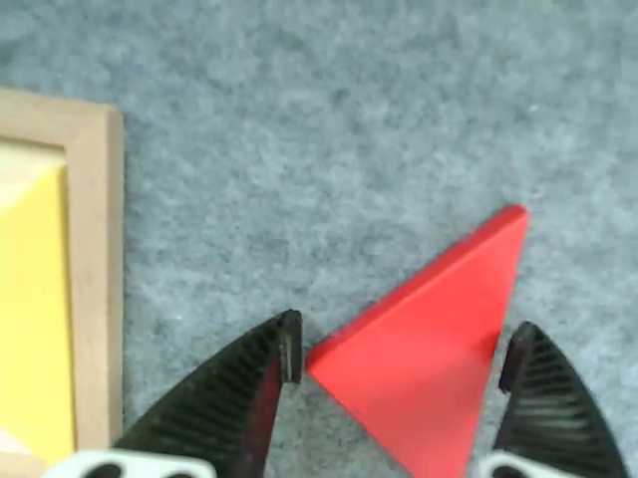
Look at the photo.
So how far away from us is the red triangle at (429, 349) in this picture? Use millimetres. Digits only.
118
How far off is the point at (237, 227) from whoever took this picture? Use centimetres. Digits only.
12
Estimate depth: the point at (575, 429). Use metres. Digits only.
0.08
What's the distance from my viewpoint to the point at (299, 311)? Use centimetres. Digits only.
12
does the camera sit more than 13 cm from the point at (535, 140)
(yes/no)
no
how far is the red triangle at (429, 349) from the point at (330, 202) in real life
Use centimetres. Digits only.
5
